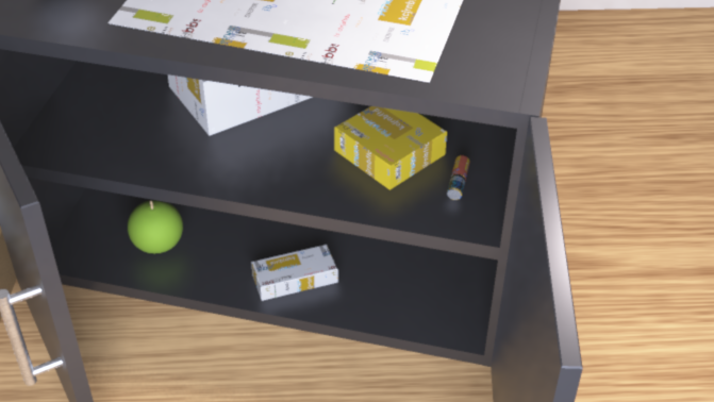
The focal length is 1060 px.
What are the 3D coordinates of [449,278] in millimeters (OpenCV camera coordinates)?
(101, 84, 1158)

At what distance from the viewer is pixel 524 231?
0.871 m

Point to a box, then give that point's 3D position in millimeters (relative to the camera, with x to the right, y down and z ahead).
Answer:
[294,272], at (-67, 77, 1133)

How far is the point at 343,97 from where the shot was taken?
89.6 cm

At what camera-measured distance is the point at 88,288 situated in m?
1.162

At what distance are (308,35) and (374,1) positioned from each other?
8.1 centimetres

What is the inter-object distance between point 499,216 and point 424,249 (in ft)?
0.656

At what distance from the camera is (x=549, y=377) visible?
0.720m

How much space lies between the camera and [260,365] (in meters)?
1.090

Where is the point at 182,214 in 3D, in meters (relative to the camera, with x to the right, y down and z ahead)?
(-0.202, 0.015, 1.227)

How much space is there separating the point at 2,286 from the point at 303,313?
1.062ft

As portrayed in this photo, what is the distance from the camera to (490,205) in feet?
3.325

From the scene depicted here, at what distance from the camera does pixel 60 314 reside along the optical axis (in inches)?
34.10

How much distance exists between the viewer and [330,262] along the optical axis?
3.755ft
